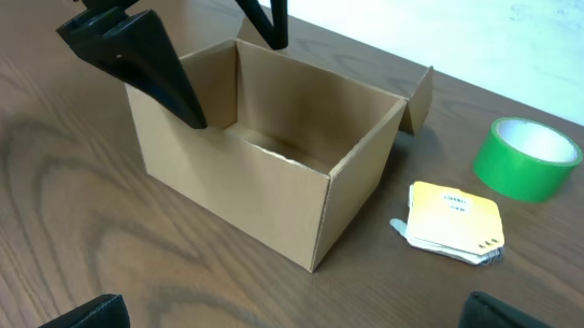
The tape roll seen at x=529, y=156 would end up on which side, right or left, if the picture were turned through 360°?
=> right
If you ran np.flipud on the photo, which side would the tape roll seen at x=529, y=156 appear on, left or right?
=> right
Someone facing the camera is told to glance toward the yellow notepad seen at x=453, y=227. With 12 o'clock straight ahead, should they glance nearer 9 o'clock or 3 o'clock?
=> 9 o'clock
